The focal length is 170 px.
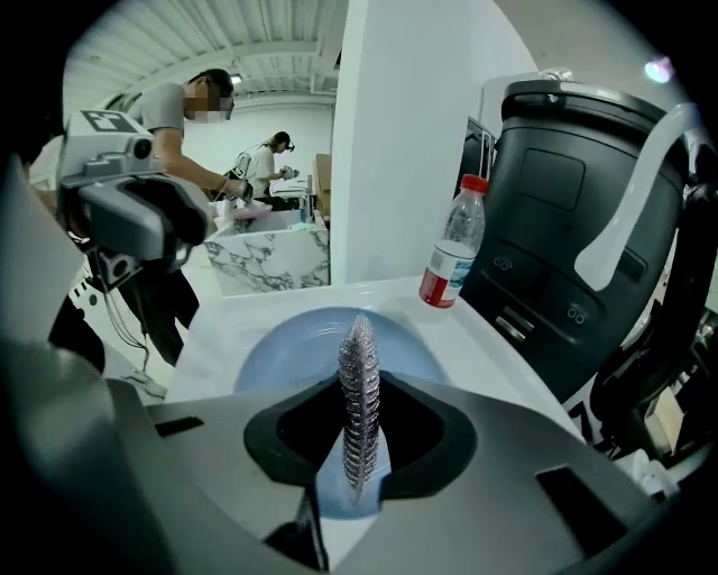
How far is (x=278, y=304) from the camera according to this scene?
0.888 feet

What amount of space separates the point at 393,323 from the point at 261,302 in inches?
8.85

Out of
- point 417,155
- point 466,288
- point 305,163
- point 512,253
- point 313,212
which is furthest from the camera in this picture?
point 305,163

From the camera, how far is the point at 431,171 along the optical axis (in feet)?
0.932

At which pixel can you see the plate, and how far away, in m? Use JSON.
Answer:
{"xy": [287, 341], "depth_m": 0.212}

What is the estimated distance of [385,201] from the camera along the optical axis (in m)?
0.298

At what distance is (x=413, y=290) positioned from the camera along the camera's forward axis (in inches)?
13.39

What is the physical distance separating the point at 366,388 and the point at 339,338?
0.590 ft

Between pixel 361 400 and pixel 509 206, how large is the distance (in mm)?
539

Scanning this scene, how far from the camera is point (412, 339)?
0.246 metres

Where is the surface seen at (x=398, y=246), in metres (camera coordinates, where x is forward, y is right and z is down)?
(0.366, 0.084, -0.093)

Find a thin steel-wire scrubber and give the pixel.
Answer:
(359, 393)

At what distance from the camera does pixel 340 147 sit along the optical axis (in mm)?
292

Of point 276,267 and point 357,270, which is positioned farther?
point 276,267

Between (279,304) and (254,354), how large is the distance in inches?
4.27

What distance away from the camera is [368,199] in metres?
0.287

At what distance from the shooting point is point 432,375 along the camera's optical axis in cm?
20.4

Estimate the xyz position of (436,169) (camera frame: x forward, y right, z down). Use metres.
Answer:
(0.283, 0.152, -0.240)

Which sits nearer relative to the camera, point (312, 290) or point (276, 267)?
point (312, 290)
